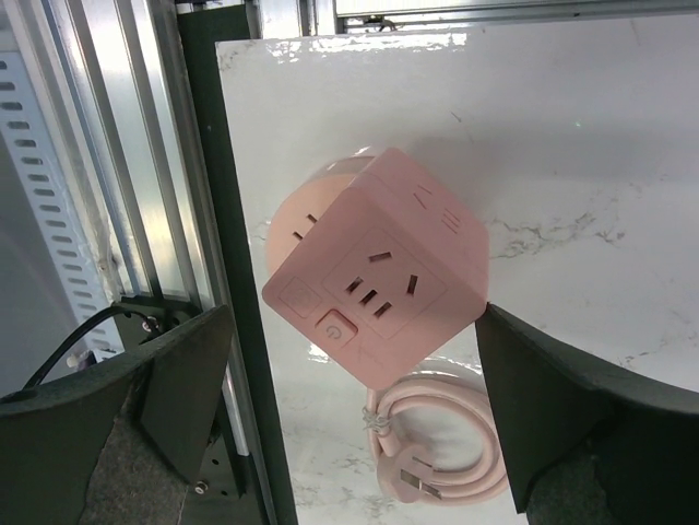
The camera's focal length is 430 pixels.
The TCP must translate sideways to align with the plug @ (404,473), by 1.3 in to the right.
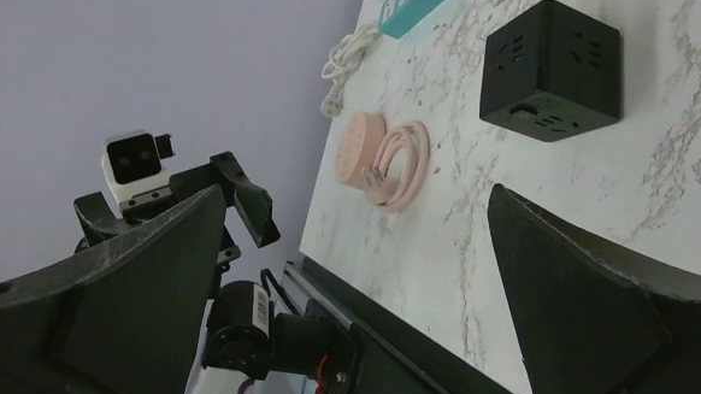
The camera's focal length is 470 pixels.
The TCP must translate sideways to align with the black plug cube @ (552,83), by 4.1 in to the right.
